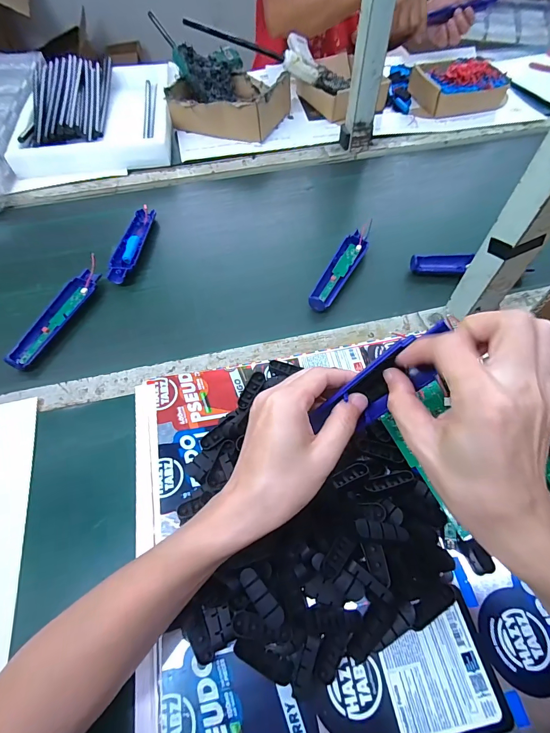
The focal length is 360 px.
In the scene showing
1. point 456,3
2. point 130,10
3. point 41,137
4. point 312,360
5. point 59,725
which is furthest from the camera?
point 130,10

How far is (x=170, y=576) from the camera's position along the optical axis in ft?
0.767

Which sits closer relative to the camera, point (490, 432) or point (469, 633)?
point (490, 432)

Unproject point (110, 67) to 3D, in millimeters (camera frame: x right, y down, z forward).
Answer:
(-387, -703, 843)

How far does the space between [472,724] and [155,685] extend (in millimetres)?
245

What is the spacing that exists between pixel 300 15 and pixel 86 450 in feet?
3.392

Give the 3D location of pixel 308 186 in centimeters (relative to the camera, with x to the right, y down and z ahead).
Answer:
(6.4, -34.3, 68.4)

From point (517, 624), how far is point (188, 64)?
1.005m

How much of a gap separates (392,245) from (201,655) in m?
0.600

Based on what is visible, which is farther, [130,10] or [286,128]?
[130,10]

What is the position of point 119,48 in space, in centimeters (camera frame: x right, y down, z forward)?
(-78.1, -159.8, 180.1)

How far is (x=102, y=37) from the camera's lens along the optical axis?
5.747ft

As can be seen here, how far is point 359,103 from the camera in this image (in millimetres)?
650

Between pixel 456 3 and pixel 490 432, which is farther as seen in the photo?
pixel 456 3

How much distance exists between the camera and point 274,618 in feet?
0.938

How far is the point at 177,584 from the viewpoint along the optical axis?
235 millimetres

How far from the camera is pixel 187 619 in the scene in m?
0.301

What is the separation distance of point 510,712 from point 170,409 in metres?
0.391

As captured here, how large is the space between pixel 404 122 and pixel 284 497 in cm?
86.2

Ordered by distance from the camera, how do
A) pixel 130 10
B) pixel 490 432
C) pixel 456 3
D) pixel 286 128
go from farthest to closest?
pixel 130 10 > pixel 456 3 > pixel 286 128 > pixel 490 432

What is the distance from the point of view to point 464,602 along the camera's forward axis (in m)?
0.312

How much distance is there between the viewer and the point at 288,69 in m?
0.749

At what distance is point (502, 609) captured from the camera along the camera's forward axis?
0.310 metres
